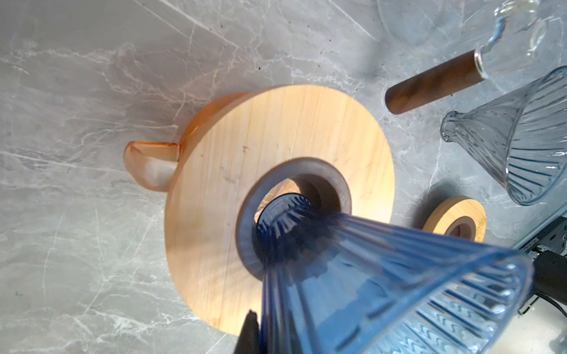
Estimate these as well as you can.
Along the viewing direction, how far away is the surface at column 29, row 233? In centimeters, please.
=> 16.4cm
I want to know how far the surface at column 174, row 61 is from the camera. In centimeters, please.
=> 17.7cm
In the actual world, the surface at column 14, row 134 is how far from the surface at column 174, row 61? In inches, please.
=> 4.0in
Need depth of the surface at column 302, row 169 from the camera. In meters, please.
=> 0.122m
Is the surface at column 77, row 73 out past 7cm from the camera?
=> Yes
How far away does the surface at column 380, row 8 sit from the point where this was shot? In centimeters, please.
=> 23.7cm
